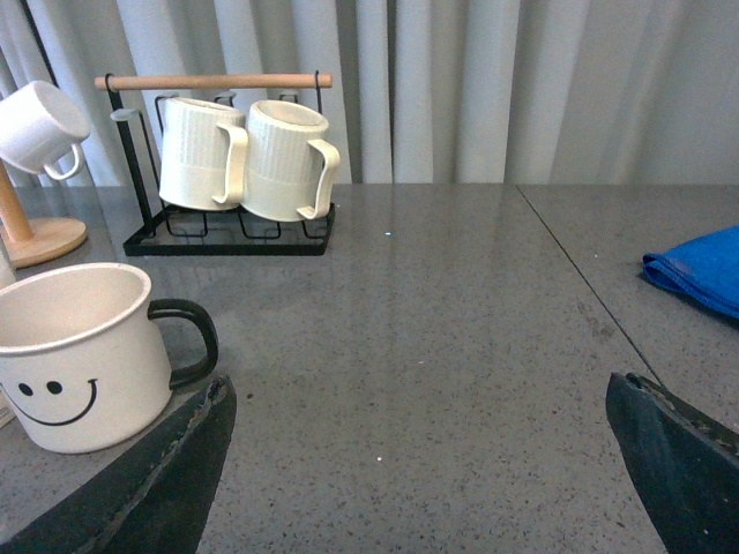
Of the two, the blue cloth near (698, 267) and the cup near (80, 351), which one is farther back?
The blue cloth.
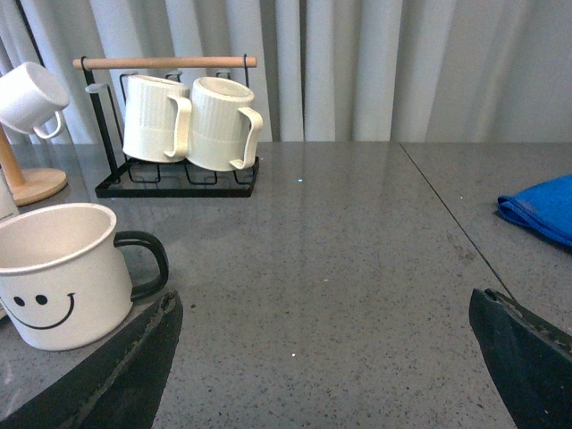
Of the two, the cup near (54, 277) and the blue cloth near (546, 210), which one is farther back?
The blue cloth.
